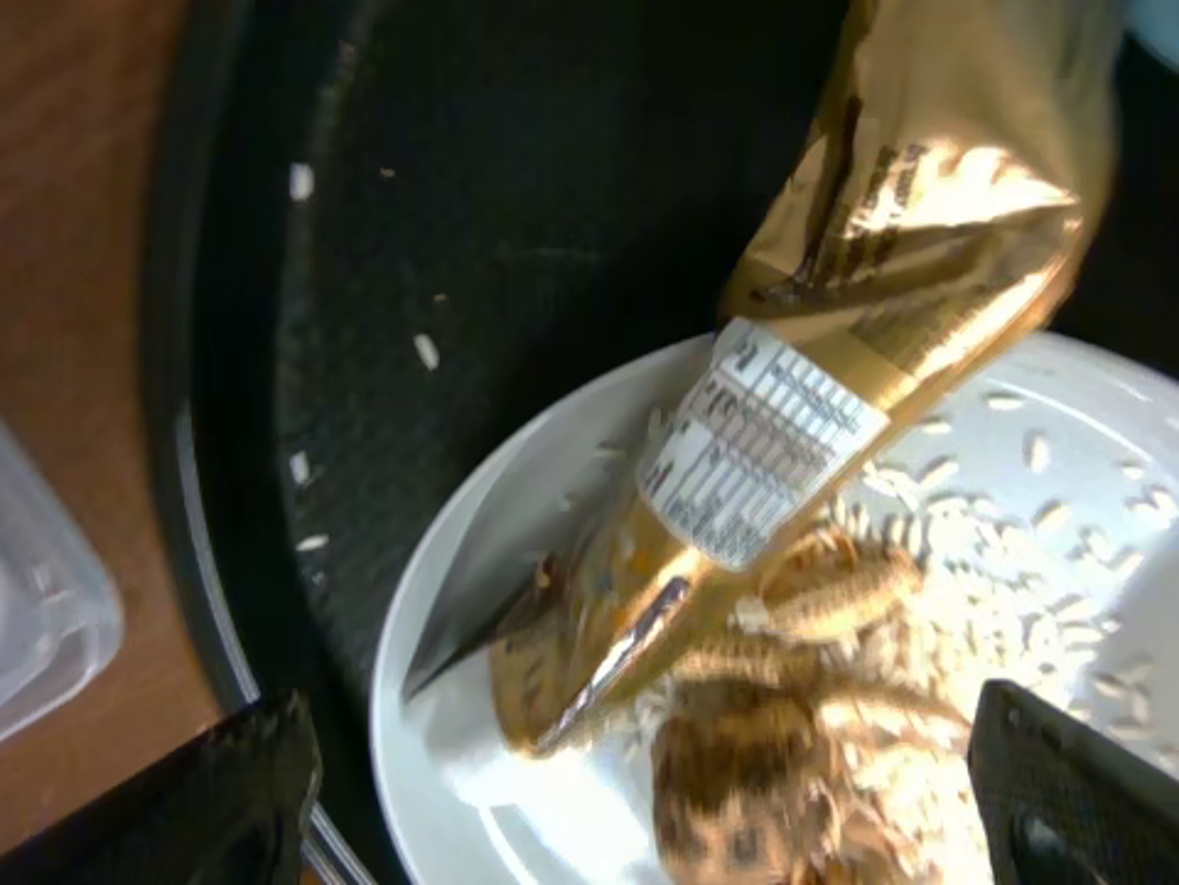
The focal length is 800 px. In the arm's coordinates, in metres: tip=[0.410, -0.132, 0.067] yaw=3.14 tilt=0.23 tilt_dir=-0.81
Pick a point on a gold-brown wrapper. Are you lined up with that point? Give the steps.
Gold-brown wrapper: at (907, 266)
Going straight down, the gripper lands at: (676, 603)
Offset right in the image ≈ 0.030 m
Offset up in the image ≈ 0.052 m
Image right, in the arm's axes = (cos(yaw), sin(yaw)) = (cos(3.14), sin(3.14)) = (-1.000, 0.002)
Image up, in the arm's axes = (-sin(yaw), cos(yaw)) = (-0.002, -1.000)
Move = offset right × image right + offset up × image up = 0.030 × (-1.000, 0.002) + 0.052 × (-0.002, -1.000) = (-0.030, -0.052) m
Target = tip + move = (0.410, -0.132) + (-0.030, -0.052) = (0.380, -0.184) m
Length of the move = √((-0.030)² + (-0.052)²) = 0.060 m
Lined up (within 0.02 m)? 0.060 ≥ 0.02, so no
